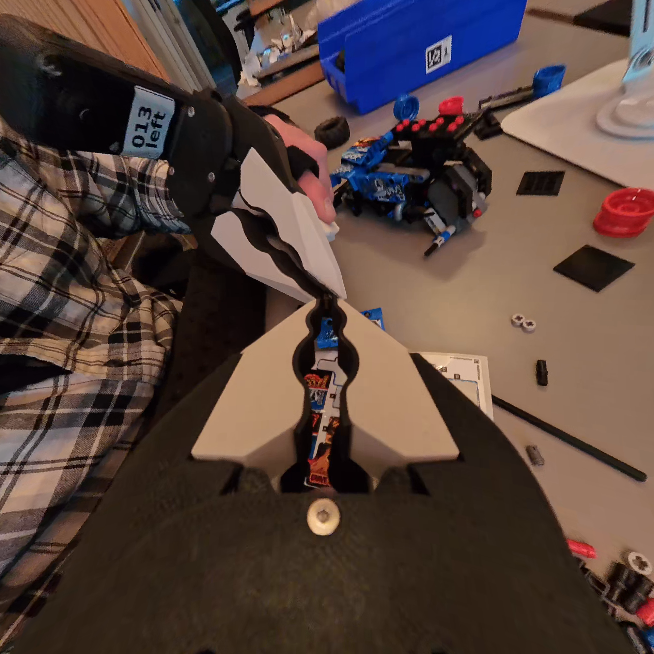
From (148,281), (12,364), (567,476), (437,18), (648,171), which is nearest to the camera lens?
(567,476)

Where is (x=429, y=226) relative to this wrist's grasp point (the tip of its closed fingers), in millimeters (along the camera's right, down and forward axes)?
(103, -86, 125)

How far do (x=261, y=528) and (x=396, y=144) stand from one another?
33.6 centimetres

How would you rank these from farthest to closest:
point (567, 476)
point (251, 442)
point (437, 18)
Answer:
point (437, 18) → point (567, 476) → point (251, 442)

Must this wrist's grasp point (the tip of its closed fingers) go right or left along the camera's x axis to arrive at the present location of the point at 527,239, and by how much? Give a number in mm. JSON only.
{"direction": "right", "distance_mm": 169}

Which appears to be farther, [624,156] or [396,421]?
[624,156]

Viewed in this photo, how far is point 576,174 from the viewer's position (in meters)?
0.252

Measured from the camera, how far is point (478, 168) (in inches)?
8.60

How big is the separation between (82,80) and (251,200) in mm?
87

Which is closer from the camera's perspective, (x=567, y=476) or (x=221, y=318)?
(x=567, y=476)

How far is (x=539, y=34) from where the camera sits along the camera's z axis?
1.388 ft

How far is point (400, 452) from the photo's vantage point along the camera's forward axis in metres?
0.064

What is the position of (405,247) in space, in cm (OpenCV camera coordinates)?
(7.8, -7.9, 27.2)

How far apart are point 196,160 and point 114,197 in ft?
0.841

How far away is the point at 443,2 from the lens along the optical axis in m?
0.378

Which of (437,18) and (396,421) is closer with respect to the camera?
(396,421)

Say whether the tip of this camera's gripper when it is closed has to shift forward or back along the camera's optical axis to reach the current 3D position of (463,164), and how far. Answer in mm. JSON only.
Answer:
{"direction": "forward", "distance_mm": 72}

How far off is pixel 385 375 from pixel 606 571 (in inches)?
5.81

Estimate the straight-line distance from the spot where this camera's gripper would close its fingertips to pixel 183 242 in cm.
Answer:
80.6

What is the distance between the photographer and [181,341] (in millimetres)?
273

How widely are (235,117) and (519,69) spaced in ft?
1.507

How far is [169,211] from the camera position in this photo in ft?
1.161

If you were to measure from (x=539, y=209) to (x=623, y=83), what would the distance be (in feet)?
0.650

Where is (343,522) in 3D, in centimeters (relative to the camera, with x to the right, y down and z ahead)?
(0.3, 3.5, 4.9)

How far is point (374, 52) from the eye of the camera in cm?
40.5

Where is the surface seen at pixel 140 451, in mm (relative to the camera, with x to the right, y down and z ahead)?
(-43, 29, 64)

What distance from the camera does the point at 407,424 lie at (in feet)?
0.232
